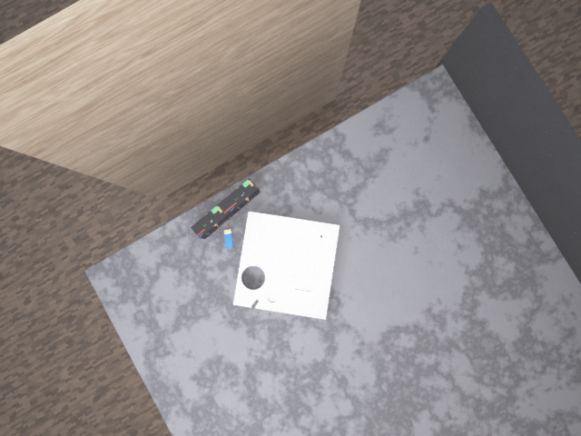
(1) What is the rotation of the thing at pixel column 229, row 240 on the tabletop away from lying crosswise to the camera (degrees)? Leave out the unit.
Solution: 81
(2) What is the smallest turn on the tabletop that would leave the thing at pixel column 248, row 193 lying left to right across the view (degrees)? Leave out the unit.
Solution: 40
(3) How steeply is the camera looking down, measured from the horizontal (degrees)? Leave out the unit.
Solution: 86
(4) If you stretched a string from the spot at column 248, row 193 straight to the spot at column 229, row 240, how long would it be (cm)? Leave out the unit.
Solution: 11.3
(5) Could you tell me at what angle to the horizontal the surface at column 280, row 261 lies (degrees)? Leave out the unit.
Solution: 0
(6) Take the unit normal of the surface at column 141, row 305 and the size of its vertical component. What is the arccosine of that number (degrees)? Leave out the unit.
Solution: 0
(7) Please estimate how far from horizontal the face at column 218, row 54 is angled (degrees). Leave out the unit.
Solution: 90
